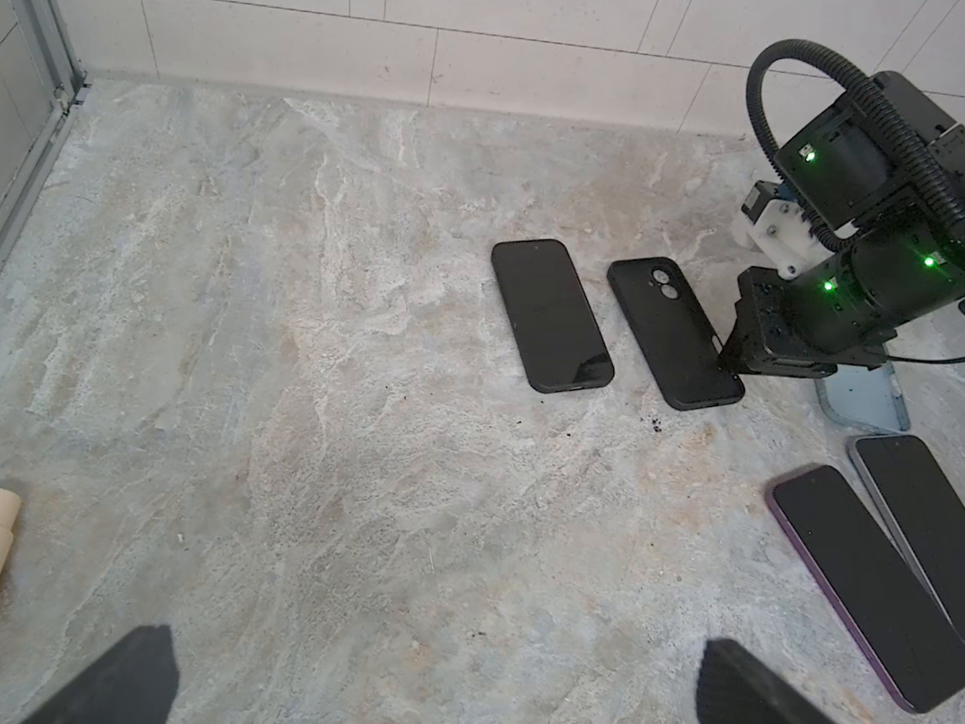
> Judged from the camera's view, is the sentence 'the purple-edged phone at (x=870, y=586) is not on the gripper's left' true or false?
True
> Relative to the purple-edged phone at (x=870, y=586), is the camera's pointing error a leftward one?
Yes
